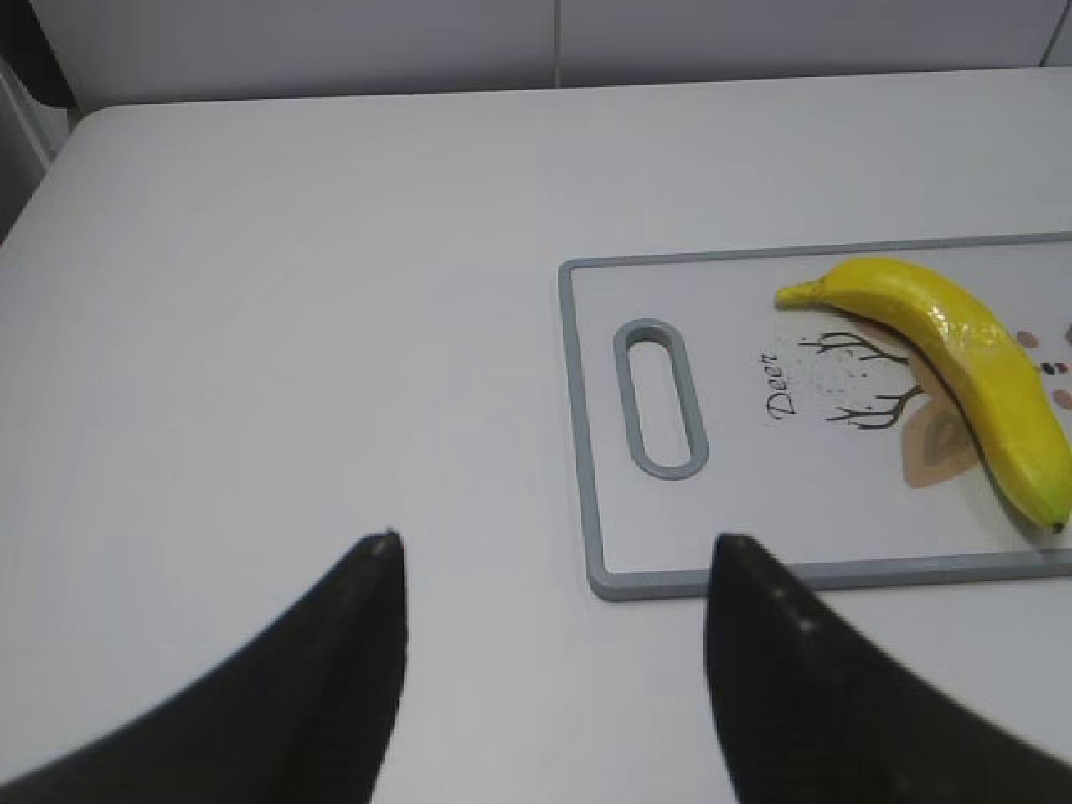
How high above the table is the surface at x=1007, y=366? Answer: Its height is 3.7 cm.
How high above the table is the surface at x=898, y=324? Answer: It's 1.8 cm up.
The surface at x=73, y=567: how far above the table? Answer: It's 0.0 cm up.
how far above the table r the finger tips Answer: The drop is 23.1 cm.
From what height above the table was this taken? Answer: It's 34.2 cm up.
